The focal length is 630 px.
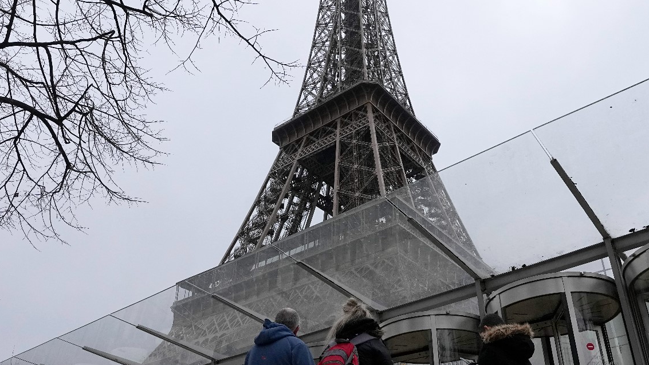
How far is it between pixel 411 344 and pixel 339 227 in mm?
1609

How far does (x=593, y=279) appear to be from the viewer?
5891 millimetres

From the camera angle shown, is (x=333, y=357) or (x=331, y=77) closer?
(x=333, y=357)

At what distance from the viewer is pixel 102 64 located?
5.52 metres

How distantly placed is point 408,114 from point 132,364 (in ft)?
75.5

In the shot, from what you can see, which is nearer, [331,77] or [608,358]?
[608,358]

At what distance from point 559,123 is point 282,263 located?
3.94 m

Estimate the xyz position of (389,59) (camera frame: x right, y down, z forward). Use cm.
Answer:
(365, -682, 3481)

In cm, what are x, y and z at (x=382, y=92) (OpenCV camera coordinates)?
(275, -425, 2963)

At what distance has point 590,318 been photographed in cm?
597

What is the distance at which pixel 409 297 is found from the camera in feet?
25.1

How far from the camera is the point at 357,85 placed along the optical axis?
94.7ft

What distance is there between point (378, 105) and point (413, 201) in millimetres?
23423

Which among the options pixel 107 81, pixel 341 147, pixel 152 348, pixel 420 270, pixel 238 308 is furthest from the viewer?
pixel 341 147

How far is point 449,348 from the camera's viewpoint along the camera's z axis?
679 cm

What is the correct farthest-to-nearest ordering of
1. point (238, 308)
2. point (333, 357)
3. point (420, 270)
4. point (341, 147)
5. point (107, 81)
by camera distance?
point (341, 147)
point (238, 308)
point (420, 270)
point (107, 81)
point (333, 357)

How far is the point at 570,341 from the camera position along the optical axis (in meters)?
6.18

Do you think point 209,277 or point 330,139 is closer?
point 209,277

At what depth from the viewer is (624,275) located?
569 centimetres

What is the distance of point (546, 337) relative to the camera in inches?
260

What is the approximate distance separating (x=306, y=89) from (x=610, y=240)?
28231mm

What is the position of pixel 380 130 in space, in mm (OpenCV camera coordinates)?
(2563, -2366, 28788)

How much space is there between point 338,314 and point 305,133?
22652mm
